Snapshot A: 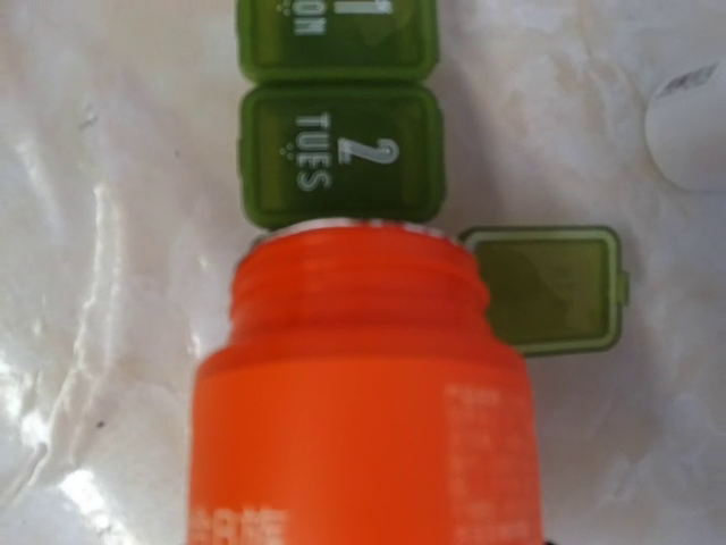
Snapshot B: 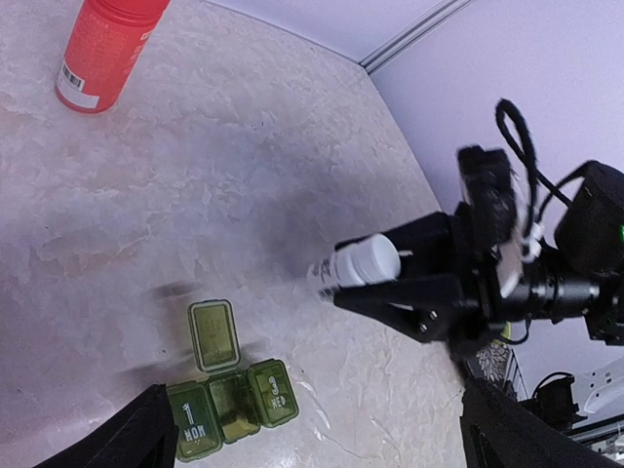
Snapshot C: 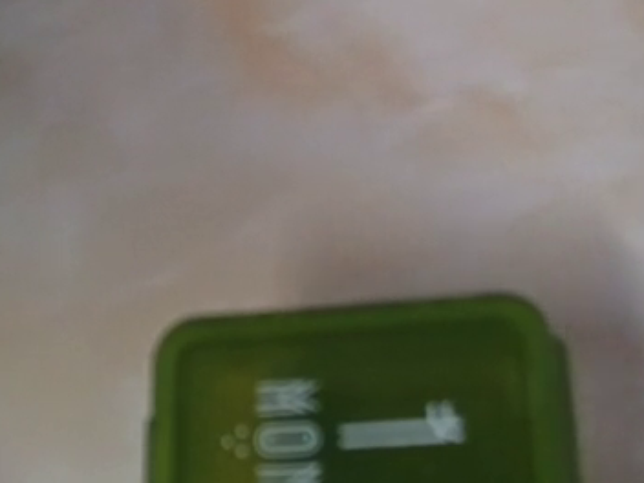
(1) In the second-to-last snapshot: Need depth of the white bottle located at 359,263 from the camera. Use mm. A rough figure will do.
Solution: The camera is 210 millimetres from the white bottle located at 359,263.
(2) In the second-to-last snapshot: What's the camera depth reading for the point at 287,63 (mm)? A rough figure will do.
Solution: I'd say 445 millimetres.
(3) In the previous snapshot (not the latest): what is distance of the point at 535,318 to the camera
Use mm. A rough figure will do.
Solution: Maybe 213 millimetres.
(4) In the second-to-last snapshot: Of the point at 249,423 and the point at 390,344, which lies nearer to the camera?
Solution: That's the point at 249,423.
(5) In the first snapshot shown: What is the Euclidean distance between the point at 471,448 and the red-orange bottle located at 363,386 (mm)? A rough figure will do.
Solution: 15 millimetres
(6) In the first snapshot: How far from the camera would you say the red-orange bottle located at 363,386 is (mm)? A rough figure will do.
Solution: Approximately 63 millimetres.
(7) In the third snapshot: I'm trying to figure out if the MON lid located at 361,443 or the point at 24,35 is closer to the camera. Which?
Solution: The MON lid located at 361,443.
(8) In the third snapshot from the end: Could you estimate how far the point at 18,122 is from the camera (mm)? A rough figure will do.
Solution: That's 127 millimetres.
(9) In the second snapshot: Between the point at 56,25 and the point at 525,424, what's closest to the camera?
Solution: The point at 525,424 is closer.
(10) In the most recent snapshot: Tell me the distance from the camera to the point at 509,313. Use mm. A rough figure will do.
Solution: I'd say 89 millimetres.
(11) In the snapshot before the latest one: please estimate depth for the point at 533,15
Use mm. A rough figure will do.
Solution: Roughly 512 millimetres.
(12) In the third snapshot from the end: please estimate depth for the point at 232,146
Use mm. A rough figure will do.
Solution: It's roughly 133 millimetres from the lens.
